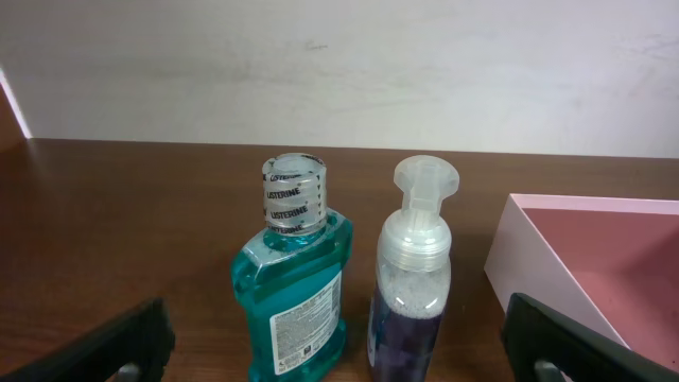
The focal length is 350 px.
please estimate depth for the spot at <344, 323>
27.0cm
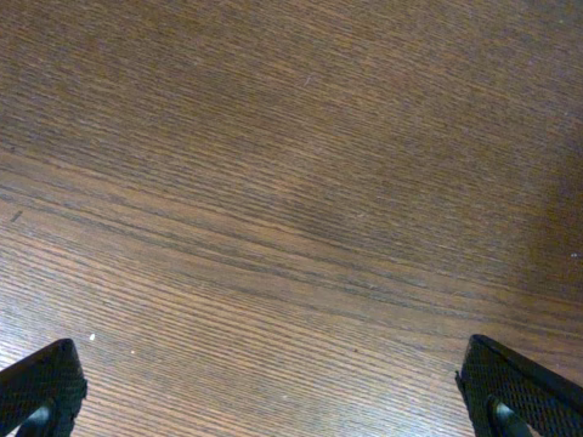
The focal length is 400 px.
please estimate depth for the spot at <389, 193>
17.1cm
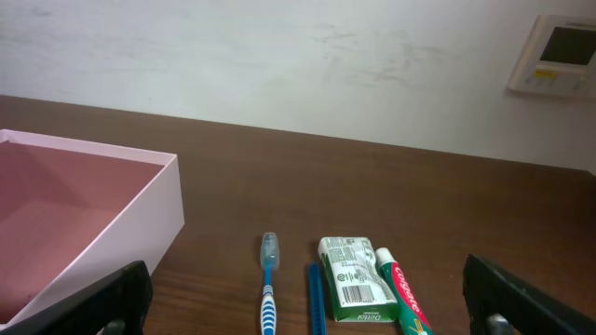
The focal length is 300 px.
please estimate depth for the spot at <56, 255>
29.5cm
